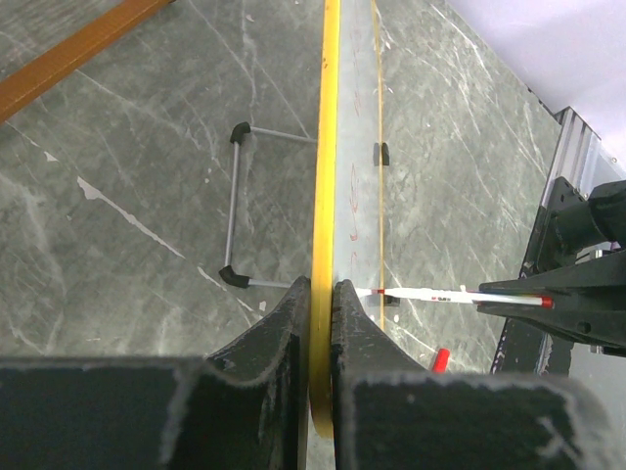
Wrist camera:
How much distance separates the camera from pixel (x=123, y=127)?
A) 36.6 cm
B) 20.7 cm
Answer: A
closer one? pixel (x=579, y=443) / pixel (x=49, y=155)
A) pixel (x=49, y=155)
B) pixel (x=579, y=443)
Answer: B
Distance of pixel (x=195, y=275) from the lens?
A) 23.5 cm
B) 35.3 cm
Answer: B
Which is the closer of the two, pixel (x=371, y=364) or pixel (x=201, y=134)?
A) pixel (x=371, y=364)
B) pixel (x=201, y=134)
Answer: A
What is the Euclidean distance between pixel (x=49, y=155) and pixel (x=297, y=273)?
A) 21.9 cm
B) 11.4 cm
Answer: A
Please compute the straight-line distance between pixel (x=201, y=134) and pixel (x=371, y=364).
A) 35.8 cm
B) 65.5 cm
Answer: A
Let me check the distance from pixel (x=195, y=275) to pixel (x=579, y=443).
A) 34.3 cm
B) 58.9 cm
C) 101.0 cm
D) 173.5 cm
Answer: A
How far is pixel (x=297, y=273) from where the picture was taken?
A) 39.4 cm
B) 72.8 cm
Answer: A
